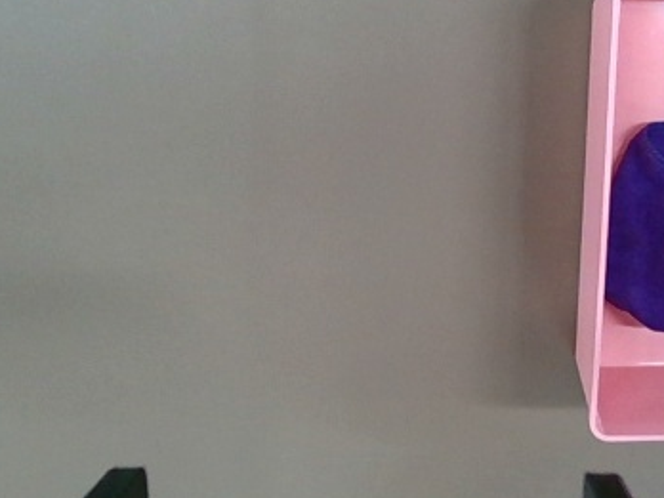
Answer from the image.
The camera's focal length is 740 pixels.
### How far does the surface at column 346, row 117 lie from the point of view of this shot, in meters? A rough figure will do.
Approximately 0.56 m.

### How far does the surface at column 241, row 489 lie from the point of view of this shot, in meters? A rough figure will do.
Approximately 0.66 m.

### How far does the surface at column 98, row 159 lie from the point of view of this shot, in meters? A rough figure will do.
Approximately 0.60 m.

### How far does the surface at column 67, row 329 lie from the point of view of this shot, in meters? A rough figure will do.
Approximately 0.64 m.

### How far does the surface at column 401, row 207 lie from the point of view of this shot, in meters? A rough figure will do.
Approximately 0.58 m.

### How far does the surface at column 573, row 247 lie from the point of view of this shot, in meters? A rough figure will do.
Approximately 0.57 m.

